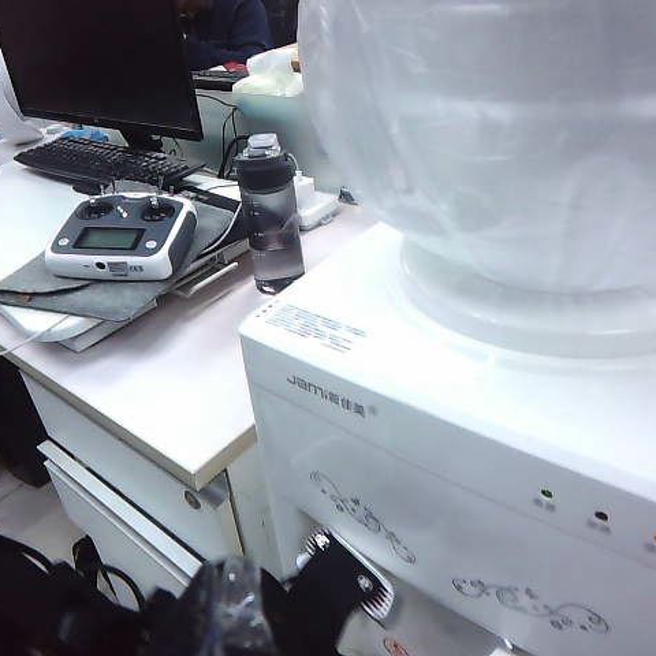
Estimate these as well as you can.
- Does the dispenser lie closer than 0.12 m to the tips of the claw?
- no
